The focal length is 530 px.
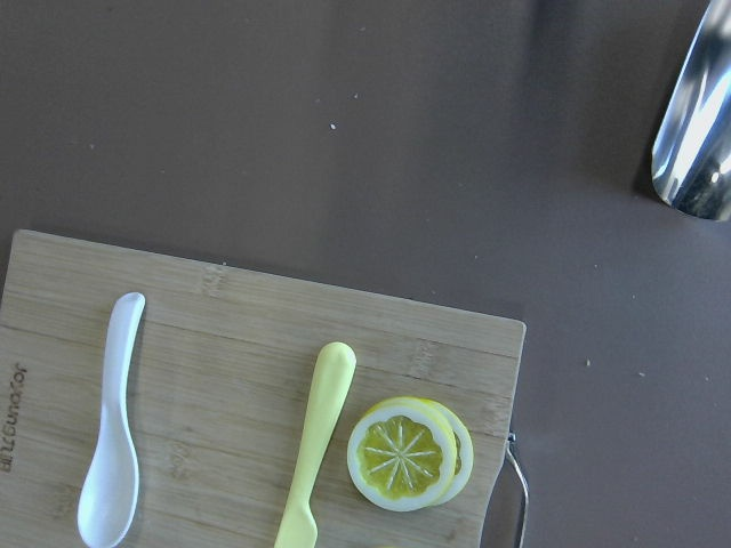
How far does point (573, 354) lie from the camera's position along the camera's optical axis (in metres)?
0.301

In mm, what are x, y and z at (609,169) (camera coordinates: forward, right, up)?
(301, 138, 59)

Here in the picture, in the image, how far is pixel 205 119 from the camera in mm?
342

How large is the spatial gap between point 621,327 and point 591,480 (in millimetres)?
88

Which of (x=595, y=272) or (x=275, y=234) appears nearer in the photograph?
(x=595, y=272)

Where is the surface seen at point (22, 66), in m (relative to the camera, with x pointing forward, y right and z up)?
(0.365, -0.239, 0.143)

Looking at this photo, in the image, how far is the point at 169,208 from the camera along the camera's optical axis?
1.127 feet

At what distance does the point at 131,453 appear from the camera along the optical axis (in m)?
0.313

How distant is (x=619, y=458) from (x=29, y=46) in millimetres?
463

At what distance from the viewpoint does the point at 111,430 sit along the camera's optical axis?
31.2 cm

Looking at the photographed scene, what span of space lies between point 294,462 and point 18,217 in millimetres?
252

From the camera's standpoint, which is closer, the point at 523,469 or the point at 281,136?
the point at 523,469

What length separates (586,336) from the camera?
0.301 metres

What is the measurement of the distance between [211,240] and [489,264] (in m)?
0.174

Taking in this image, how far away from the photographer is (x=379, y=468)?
0.944 ft

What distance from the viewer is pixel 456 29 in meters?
0.318

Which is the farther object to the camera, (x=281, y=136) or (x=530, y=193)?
(x=281, y=136)

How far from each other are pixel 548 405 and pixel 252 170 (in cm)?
22.8

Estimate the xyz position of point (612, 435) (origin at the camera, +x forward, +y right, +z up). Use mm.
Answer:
(297, 138, -92)

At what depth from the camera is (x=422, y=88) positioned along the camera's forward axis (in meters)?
0.320

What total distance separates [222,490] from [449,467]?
13.6cm
